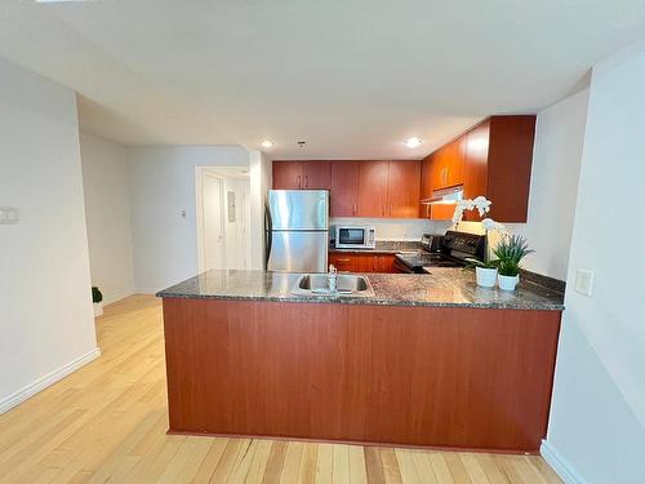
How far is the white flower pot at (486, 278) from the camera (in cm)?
184.0
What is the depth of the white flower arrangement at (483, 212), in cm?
185.8
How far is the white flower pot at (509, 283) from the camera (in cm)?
175.4
